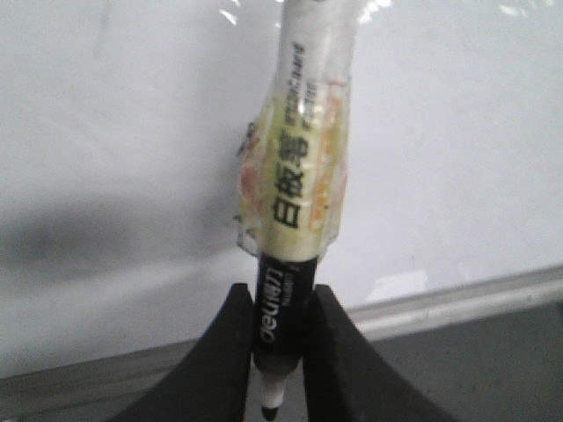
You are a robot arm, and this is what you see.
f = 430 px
> Who is nearer to the camera, pixel [109, 291] or pixel [127, 47]?
pixel [127, 47]
> Order pixel [204, 107] and pixel [278, 334] by distance to the camera: which is closest?
pixel [278, 334]
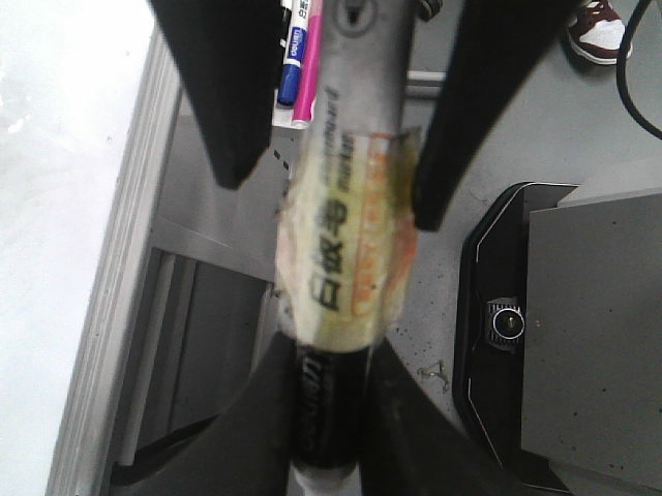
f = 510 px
> Who is nearer to the camera, pixel [150, 358] or pixel [83, 295]?
pixel [83, 295]
> Order pixel [636, 475] and pixel [13, 137] by distance to the camera: which is closest?
pixel [13, 137]
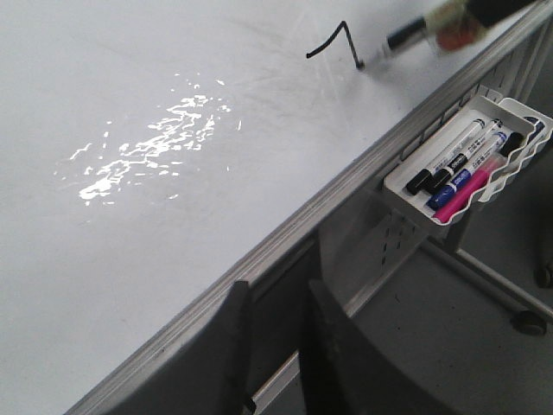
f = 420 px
> Who is nearer to the camera, pixel [155, 303] or pixel [399, 335]?
pixel [155, 303]
> Order pixel [376, 375] and pixel [64, 121] by distance to the camera: which is closest?
pixel [376, 375]
